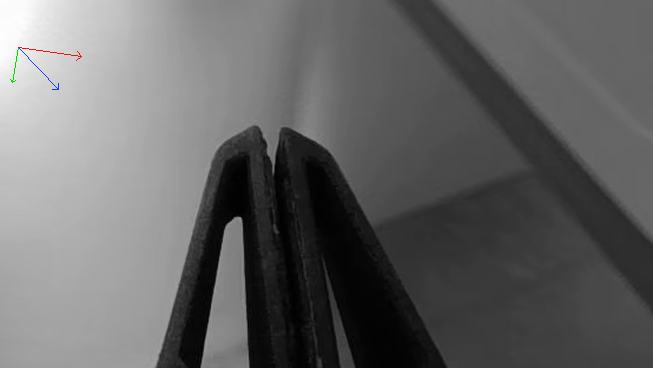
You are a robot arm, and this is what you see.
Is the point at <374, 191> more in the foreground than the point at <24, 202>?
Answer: no
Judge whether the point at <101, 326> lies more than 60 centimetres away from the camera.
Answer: yes
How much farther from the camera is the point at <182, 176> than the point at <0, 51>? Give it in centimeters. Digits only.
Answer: 22.5
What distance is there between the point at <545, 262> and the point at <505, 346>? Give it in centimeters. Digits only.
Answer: 21.2
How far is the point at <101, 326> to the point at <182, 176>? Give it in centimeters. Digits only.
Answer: 25.5
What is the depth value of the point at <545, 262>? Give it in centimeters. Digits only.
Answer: 146.3
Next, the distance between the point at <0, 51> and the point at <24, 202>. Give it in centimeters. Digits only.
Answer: 18.8
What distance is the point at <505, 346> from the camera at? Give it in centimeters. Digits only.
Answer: 132.5
